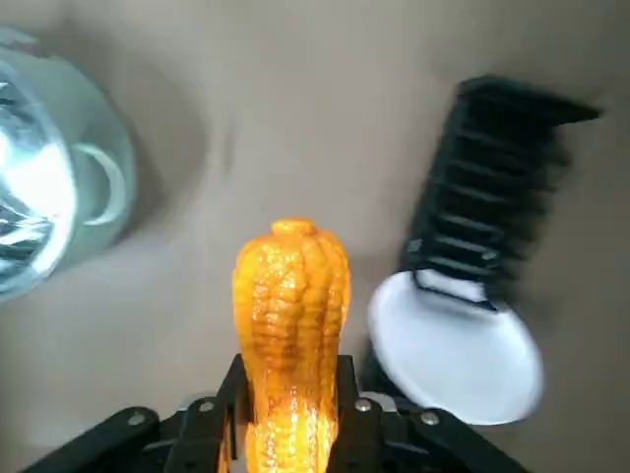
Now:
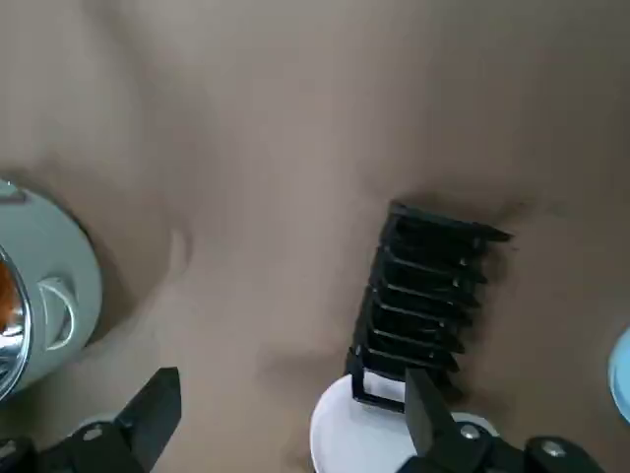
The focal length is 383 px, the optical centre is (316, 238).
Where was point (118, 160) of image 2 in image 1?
[153, 22]
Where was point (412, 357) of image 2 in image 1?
[473, 251]
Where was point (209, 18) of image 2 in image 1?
out of view
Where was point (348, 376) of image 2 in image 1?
[405, 273]
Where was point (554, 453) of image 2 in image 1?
on the gripper
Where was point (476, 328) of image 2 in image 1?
[533, 227]
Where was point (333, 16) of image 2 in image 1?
out of view
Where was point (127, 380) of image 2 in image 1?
[160, 279]
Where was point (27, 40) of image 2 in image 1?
out of view
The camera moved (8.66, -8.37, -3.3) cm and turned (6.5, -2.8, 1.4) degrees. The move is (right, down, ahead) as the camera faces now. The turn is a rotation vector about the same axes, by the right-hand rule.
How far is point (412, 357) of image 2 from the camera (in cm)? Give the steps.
In image 1: (473, 251)
Lens distortion: small
Corrected for the turn = (473, 251) rotated by (-6.5, 2.8, -1.4) degrees = (498, 291)
Parallax in x = 498 - 412 = 86 px
Pixels from centre = 498 - 316 = 182 px
Depth = (focal length × move right - pixels from centre × move ahead) / parallax = (383 × 8.66 - 182 × (-3.3)) / 86 = (3316.78 - (-600.6)) / 86 = 3917.38 / 86 = 45.6 cm
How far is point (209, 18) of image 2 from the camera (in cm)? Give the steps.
In image 1: out of view, so can't triangulate
Estimated depth ≈ 43.8 cm
